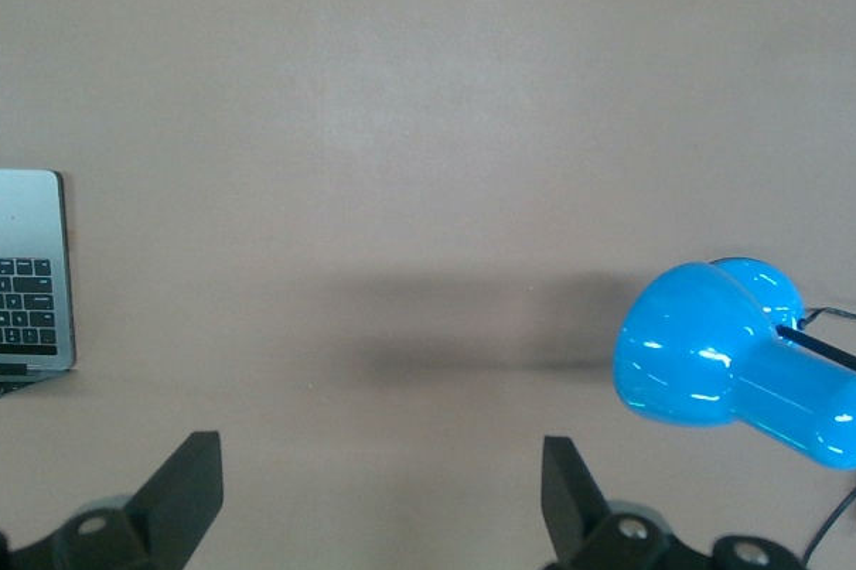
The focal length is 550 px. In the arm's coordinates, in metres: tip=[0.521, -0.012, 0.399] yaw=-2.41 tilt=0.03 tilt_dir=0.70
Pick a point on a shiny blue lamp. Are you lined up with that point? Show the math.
Shiny blue lamp: at (713, 351)
Spot straight below the gripper: (420, 260)
Error right in the image ≈ 0.186 m
Error up in the image ≈ -0.027 m
Image right, in the arm's axes = (cos(yaw), sin(yaw)) = (cos(-2.41), sin(-2.41)) = (-0.744, -0.668)
Image up, in the arm's axes = (-sin(yaw), cos(yaw)) = (0.668, -0.744)
Move = error right * image right + error up * image up = 0.186 * (-0.744, -0.668) + (-0.027) * (0.668, -0.744) = (-0.156, -0.104) m
Target = tip + move = (0.521, -0.012) + (-0.156, -0.104) = (0.365, -0.116) m
Length of the move = sqrt((-0.156)^2 + (-0.104)^2) = 0.187 m
Lined up (within 0.02 m)? 0.187 >= 0.02, so no
